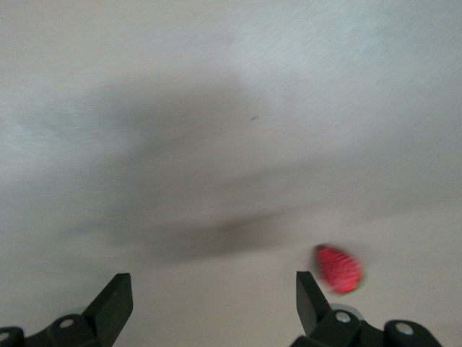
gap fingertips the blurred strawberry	99 mm
